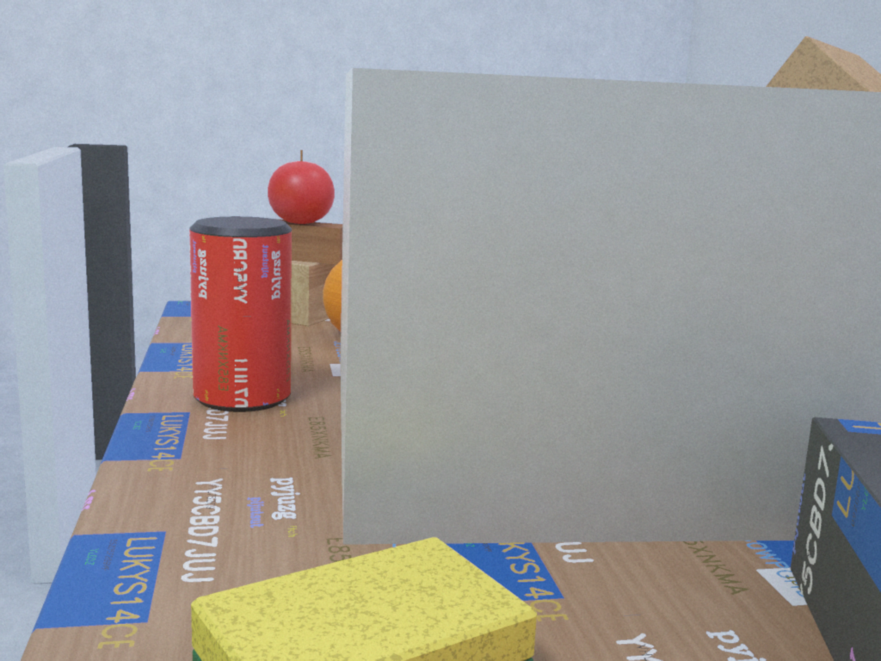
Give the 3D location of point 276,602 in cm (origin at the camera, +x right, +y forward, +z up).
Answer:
(-6.0, 35.4, -10.1)

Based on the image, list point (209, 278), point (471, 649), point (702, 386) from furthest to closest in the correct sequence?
point (209, 278)
point (702, 386)
point (471, 649)

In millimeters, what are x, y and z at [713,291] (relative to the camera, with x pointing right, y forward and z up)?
(127, 447, 18)

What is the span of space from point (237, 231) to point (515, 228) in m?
0.24

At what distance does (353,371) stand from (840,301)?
23.2 centimetres

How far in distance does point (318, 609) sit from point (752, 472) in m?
0.23

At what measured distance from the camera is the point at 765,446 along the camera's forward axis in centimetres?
46.9

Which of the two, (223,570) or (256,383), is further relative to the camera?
(256,383)

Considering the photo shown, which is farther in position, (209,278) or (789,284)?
(209,278)

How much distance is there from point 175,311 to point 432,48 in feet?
9.28

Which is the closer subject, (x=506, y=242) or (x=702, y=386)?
(x=506, y=242)

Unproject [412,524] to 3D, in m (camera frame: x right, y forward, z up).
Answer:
(-0.013, 0.460, -0.093)

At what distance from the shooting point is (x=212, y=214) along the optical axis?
3.22 metres

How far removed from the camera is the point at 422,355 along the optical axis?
1.442 feet

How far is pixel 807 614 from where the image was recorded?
41.5 centimetres

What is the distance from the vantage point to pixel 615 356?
0.45 metres

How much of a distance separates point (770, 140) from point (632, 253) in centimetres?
7.9

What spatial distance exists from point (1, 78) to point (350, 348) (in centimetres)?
274.8

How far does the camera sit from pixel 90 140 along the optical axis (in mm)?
2952

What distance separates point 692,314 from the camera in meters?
0.45

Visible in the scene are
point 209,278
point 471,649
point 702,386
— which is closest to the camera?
point 471,649

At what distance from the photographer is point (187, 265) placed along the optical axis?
321.0cm

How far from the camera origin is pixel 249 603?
35.3 centimetres
